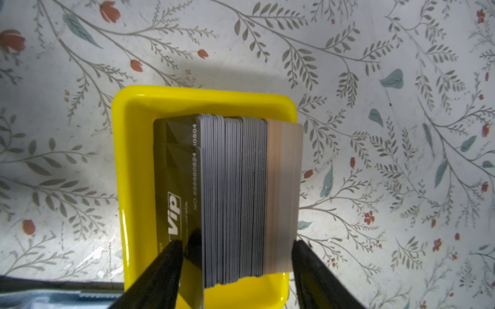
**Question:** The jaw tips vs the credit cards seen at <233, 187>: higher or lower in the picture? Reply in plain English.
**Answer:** In the picture, the jaw tips appear lower than the credit cards seen at <233, 187>.

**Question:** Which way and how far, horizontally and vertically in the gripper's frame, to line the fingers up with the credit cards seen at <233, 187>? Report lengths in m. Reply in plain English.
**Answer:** Shift 0.004 m to the left and 0.033 m up.

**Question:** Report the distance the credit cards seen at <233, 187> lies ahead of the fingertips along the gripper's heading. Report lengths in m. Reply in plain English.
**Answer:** About 0.009 m along the axis.

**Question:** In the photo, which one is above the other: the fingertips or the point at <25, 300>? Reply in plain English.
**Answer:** In the photo, the fingertips are above the point at <25, 300>.

